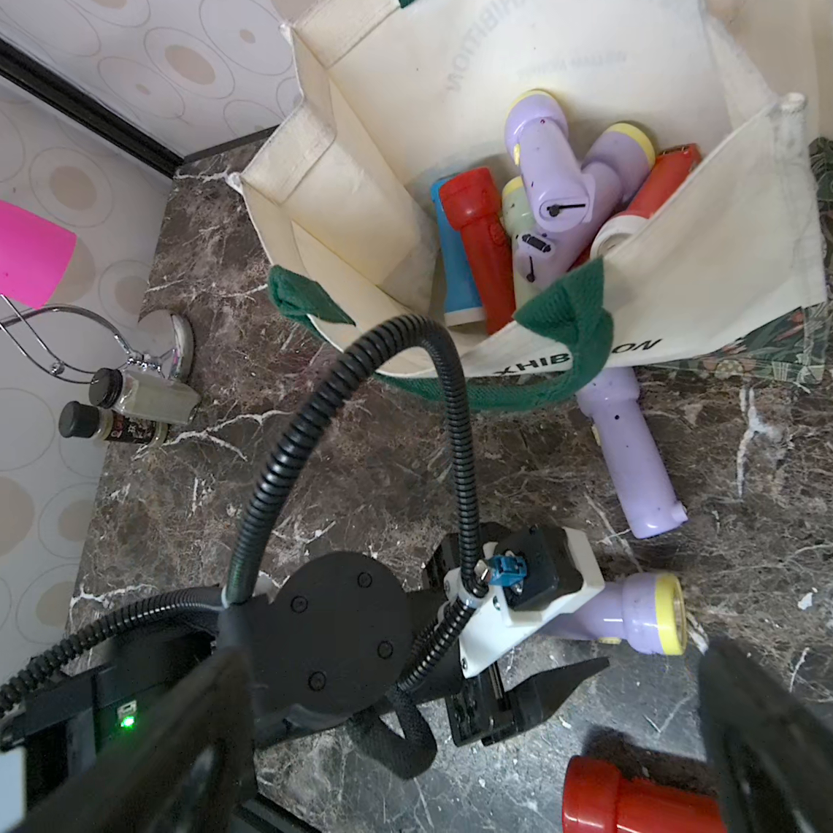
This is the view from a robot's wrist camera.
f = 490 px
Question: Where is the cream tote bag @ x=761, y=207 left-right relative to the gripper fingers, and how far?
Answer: Close to 10.2cm right.

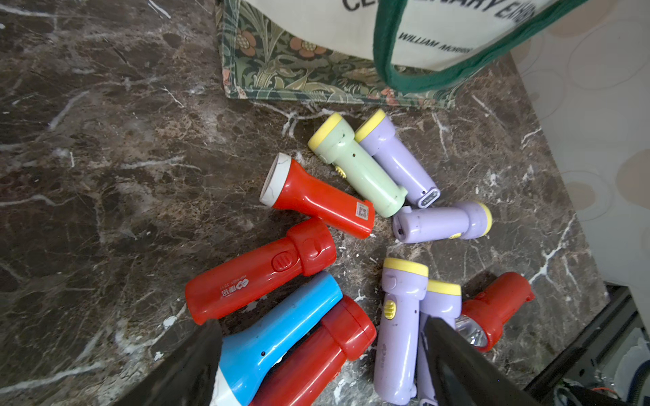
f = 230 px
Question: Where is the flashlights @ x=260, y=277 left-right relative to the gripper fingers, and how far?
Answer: Close to 4.9cm left.

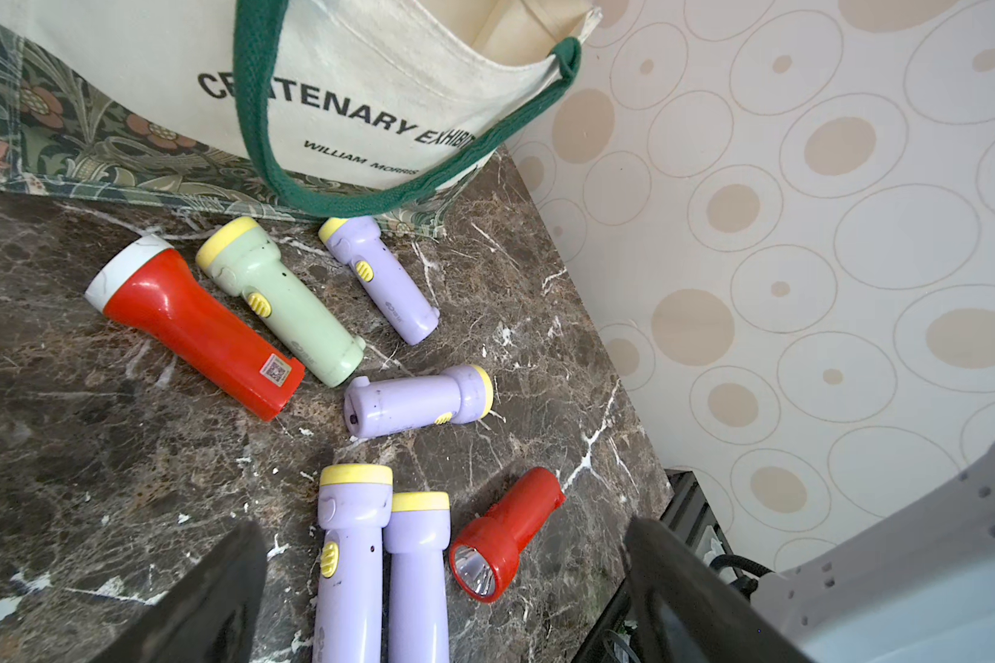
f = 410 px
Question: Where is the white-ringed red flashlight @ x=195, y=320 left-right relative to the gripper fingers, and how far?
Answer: Close to 14.1cm left.

